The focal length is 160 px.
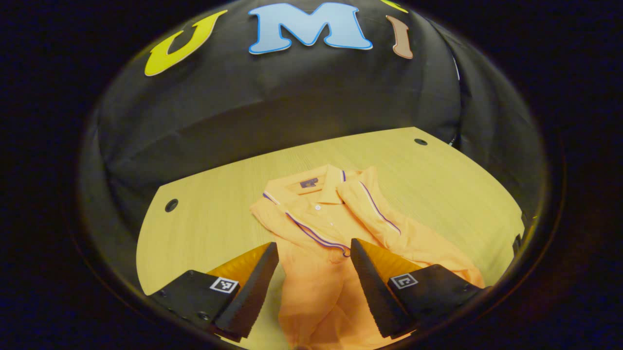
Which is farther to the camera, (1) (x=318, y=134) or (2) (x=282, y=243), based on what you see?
(1) (x=318, y=134)

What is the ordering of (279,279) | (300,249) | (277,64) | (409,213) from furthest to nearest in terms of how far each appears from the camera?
(277,64) → (409,213) → (300,249) → (279,279)

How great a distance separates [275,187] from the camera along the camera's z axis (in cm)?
34.9

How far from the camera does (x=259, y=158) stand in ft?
1.605

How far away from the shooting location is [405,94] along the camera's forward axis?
0.492 meters

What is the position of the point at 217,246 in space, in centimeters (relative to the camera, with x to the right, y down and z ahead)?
(-18.3, 15.0, 23.2)

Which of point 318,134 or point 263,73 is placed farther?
point 318,134

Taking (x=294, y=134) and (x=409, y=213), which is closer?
(x=409, y=213)

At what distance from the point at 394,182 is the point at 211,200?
0.460 meters

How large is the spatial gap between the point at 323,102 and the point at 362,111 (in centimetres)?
16.3

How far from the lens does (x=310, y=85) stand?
0.405 m

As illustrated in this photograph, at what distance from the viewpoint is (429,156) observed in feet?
1.355

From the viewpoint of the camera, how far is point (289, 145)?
521mm

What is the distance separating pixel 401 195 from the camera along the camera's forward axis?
29.2 cm

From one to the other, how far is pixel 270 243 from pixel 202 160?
0.477 metres

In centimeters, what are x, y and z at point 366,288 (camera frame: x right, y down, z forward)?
(3.8, 8.9, 7.9)

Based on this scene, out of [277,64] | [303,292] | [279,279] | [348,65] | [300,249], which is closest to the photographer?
[303,292]

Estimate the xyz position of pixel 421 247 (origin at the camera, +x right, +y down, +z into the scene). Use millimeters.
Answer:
(176, 128, 181)

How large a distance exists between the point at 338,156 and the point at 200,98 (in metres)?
0.475

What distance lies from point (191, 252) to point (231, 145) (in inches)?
14.83

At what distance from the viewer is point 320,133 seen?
1.737 feet

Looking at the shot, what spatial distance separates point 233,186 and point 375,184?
354 mm

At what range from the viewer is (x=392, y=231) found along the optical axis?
0.685 ft
